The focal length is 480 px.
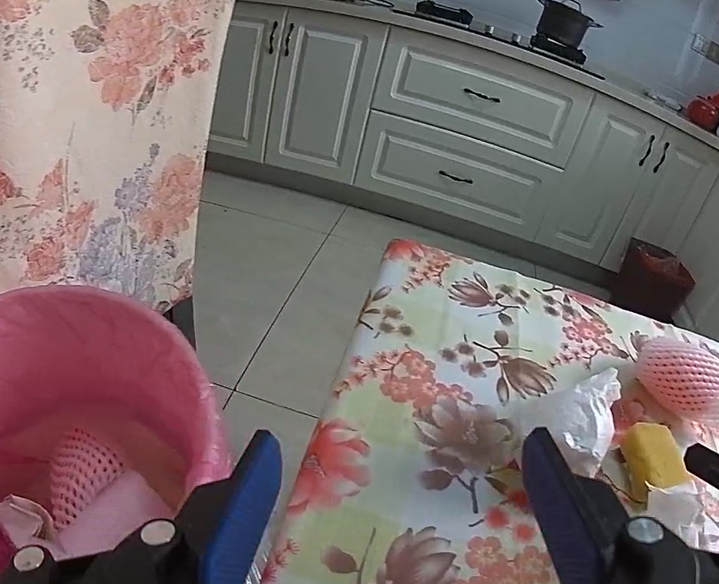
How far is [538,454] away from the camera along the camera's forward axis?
104 millimetres

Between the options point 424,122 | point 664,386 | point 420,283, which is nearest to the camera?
point 664,386

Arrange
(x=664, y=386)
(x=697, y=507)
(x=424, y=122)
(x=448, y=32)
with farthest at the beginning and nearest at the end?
(x=424, y=122) → (x=448, y=32) → (x=664, y=386) → (x=697, y=507)

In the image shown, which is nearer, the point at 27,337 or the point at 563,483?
the point at 563,483

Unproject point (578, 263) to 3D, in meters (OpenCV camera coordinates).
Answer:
(0.881, -0.126, 1.781)

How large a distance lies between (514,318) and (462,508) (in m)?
0.235

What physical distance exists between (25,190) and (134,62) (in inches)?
7.16

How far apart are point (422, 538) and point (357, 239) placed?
1505mm

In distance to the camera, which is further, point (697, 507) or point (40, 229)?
point (40, 229)

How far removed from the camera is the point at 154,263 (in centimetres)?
59.2

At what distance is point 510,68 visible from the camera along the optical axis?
4.759ft

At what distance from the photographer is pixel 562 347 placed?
44.9 centimetres

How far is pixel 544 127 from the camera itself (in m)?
1.527

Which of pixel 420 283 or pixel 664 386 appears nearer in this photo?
pixel 664 386

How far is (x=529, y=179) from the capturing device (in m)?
1.651

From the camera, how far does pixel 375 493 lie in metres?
0.294

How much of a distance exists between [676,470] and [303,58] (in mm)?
1708

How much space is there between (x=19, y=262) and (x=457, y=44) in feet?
4.968

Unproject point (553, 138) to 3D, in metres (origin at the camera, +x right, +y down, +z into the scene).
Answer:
(0.680, -0.560, 1.537)

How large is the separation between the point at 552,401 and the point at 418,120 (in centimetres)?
151.2

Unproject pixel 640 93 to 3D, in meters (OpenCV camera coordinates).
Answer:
(1.214, -0.908, 1.710)

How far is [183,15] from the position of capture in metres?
0.449

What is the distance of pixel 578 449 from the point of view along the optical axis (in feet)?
0.909
